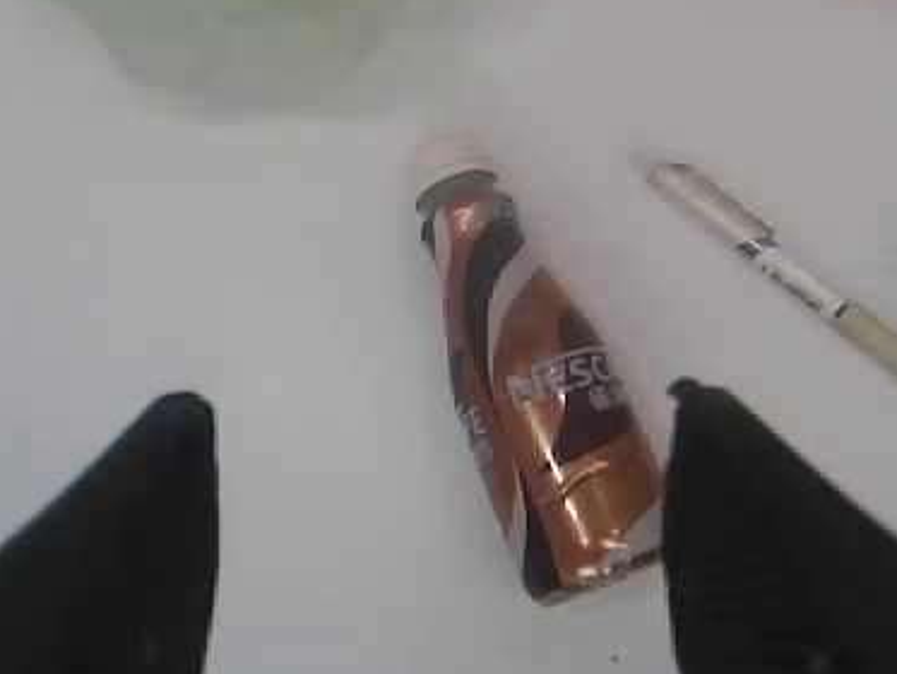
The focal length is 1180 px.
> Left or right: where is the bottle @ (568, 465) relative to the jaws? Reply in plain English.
To bring the tool in line with the bottle @ (568, 465), nudge it right.
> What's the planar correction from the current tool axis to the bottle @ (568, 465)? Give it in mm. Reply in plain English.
In the gripper's own frame, pointing the fingers straight at the bottle @ (568, 465) calls for a shift of 44 millimeters right and 154 millimeters down.
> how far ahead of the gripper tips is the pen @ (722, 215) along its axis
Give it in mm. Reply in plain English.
Along where the gripper points, the separation between its tips and the pen @ (722, 215) is 306 millimeters.
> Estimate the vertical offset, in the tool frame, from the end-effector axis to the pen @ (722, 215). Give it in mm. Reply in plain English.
In the gripper's own frame, the vertical correction needed to align with the pen @ (722, 215) is 104 millimeters down.
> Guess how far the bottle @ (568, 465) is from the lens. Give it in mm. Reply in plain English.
Measured from the camera, the bottle @ (568, 465) is 380 millimeters away.
